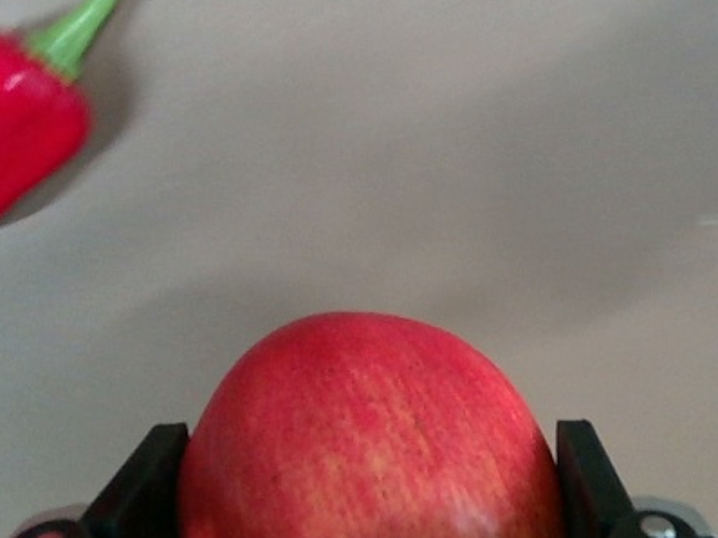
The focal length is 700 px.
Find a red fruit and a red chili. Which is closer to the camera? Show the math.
Red fruit: pixel (368, 472), depth ≈ 11.5 cm
Red chili: pixel (0, 118), depth ≈ 18.4 cm
Depths: 11.5 < 18.4
Closer to the camera: red fruit
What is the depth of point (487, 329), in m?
0.25
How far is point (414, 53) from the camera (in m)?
0.22
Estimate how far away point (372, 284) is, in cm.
24.5
